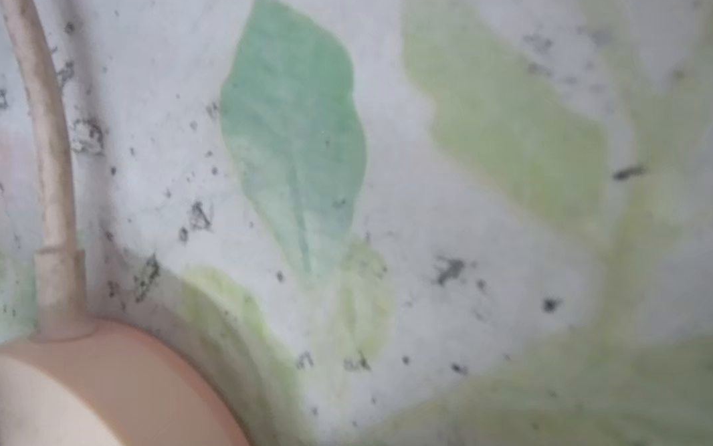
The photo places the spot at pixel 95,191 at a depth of eleven centimetres.
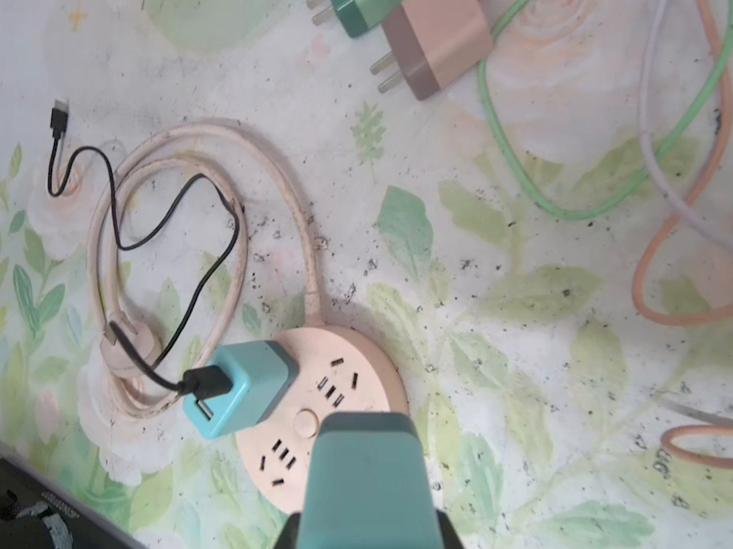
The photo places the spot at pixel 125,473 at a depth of thirty-one centimetres.
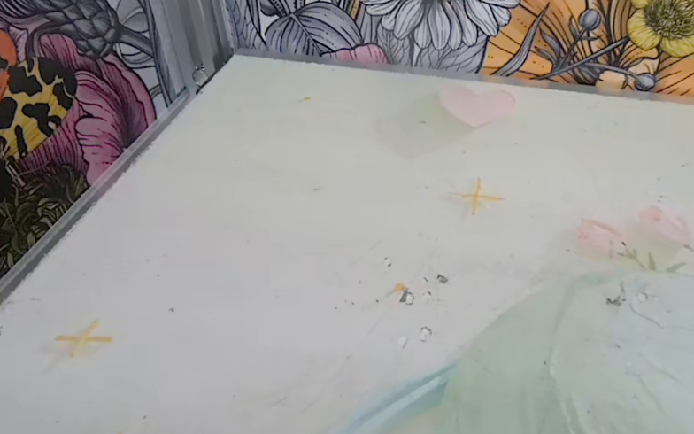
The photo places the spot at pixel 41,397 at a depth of twenty-six centimetres.
